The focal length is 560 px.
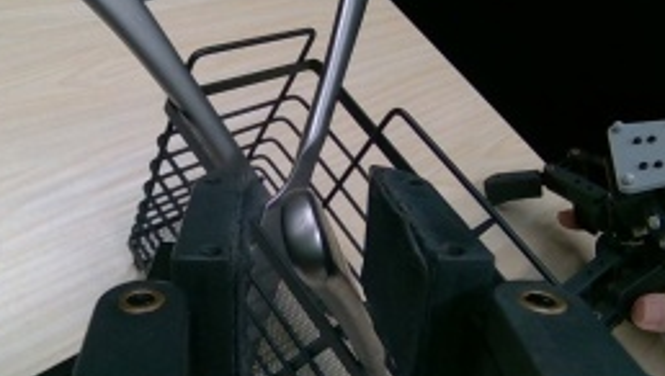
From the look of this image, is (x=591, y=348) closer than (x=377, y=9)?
Yes

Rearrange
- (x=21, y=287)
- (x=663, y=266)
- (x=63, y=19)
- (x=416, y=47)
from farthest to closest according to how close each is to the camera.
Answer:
(x=416, y=47) → (x=63, y=19) → (x=663, y=266) → (x=21, y=287)

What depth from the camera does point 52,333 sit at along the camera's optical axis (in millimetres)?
258

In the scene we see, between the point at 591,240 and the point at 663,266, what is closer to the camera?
the point at 663,266

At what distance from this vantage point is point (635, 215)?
34.1 centimetres

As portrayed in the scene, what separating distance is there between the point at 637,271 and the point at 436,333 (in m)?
0.321

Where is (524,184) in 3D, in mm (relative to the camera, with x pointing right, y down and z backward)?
(138, -3, -430)

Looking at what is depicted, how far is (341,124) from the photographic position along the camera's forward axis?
43.1 centimetres

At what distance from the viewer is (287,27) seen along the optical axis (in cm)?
47.2

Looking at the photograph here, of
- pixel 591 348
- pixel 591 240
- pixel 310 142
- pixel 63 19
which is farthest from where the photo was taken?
pixel 591 240

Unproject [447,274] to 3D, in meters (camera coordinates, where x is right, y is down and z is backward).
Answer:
(0.015, 0.012, -0.078)

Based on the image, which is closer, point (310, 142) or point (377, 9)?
point (310, 142)

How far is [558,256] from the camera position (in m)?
0.447

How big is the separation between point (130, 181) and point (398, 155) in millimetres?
171

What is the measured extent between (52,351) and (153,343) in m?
0.233

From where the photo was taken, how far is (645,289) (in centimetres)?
35.9

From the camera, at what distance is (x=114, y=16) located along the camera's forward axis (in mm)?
172

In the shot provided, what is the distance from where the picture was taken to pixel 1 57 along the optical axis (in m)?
0.333

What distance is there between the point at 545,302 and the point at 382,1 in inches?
20.46

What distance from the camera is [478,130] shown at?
49.5 cm

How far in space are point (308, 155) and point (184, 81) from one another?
6.6 centimetres

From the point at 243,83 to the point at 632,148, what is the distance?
0.749ft

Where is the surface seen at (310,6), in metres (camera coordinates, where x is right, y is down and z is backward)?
(-0.021, -0.163, -0.504)
